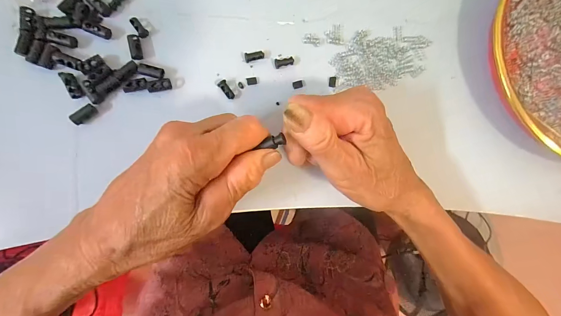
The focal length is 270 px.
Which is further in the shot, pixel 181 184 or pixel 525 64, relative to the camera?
pixel 525 64

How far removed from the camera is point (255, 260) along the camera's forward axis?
0.354 meters

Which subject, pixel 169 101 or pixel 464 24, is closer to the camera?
pixel 169 101

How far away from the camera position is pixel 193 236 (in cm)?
15.5

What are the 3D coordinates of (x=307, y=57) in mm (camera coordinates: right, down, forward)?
(24, -89, 240)

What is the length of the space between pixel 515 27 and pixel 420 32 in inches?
3.50

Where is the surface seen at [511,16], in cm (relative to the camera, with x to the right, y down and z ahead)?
(21.3, -13.1, 25.1)

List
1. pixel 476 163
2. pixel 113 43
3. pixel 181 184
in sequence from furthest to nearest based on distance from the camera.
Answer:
pixel 476 163 → pixel 113 43 → pixel 181 184

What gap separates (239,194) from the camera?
0.530 ft

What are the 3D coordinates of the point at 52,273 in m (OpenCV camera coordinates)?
(-0.127, 0.065, 0.152)

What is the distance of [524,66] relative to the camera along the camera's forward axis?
0.254 metres

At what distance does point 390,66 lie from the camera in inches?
9.65

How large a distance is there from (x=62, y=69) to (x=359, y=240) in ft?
1.271

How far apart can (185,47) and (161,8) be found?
39 mm

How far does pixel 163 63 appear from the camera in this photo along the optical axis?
22.3 centimetres

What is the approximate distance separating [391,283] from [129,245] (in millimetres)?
377

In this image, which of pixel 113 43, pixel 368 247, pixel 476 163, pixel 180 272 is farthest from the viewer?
pixel 368 247

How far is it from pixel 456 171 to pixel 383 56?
0.125 metres

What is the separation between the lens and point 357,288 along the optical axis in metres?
0.356

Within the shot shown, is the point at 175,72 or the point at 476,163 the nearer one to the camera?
the point at 175,72

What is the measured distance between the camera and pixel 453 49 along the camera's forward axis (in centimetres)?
25.7

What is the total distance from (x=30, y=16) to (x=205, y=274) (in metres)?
0.307

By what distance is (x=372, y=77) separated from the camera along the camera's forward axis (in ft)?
0.800
